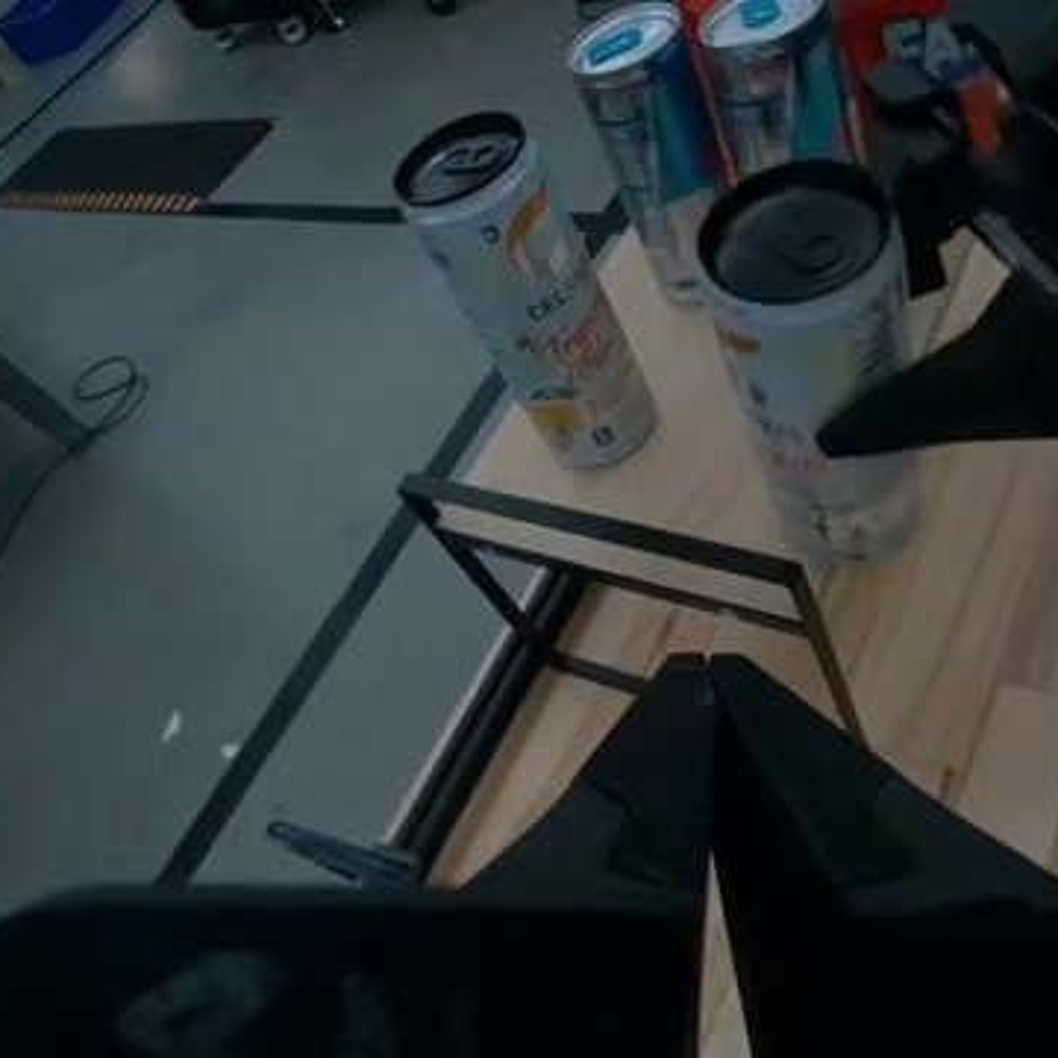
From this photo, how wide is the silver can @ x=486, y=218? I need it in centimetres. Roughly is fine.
5 cm
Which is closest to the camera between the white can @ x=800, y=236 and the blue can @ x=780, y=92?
the white can
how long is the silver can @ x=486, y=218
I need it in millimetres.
158 mm
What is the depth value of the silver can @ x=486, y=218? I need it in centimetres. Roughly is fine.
34 cm
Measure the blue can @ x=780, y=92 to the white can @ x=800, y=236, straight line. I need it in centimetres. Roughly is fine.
14 cm
